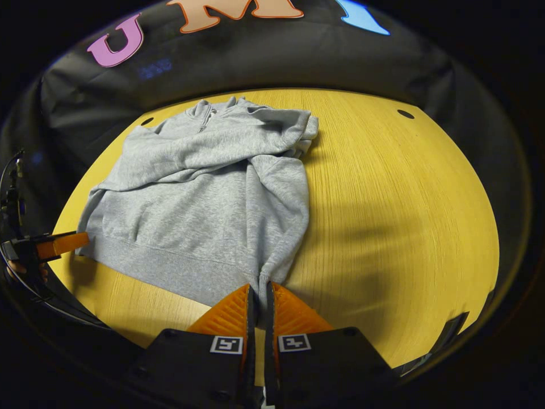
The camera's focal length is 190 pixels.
Prompt: How distant is the surface at [148, 262] from the surface at [127, 173] in mm?
Response: About 180 mm apart.

Prompt: Tell me the distance from the camera to the surface at [216, 206]. Use mm.
Response: 221 mm, roughly.

Prompt: depth check: the surface at [127, 173] beyond the surface at [276, 220]?
Response: Yes.

Prompt: Which has the larger depth value, the surface at [313, 253] or the surface at [250, 170]?
Response: The surface at [250, 170] is the more distant one.

Prompt: I'm wondering how far the surface at [130, 207] is from the surface at [313, 253]. Use mm.
Response: Straight line: 273 mm.

Prompt: Need depth of the surface at [130, 207] from the camera. Use mm.
Response: The depth is 221 mm.

Prompt: The surface at [148, 262] is how far from the camera in mm?
Response: It's 176 mm away.

Prompt: Give an estimate of the distance between the surface at [216, 206] and the surface at [276, 220]. Use mm.
Response: 81 mm

